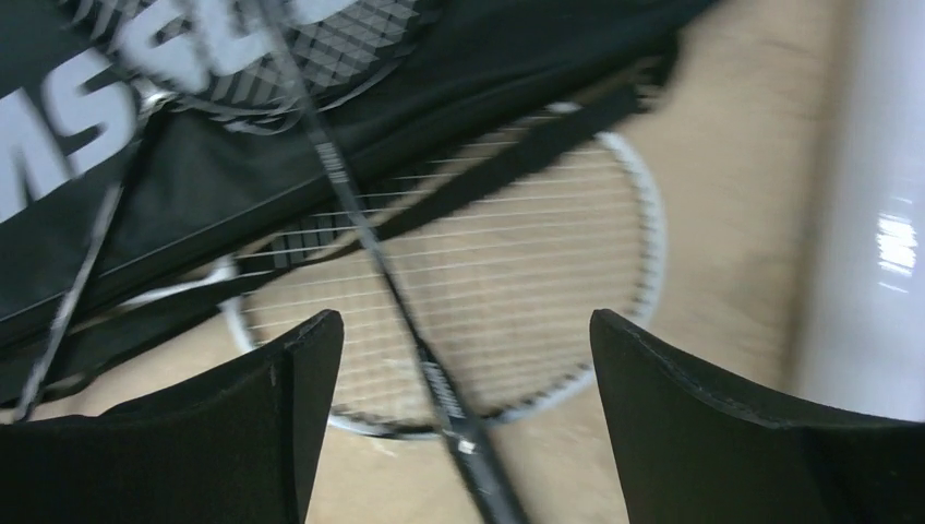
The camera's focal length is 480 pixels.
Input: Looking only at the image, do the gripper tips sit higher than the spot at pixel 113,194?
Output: No.
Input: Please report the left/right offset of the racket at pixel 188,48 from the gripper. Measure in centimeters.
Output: For the racket at pixel 188,48: 13.5 centimeters to the left.
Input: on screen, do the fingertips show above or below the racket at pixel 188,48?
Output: In the image, the fingertips are below the racket at pixel 188,48.
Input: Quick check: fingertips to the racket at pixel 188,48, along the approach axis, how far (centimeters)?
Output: Something like 14.3 centimeters.
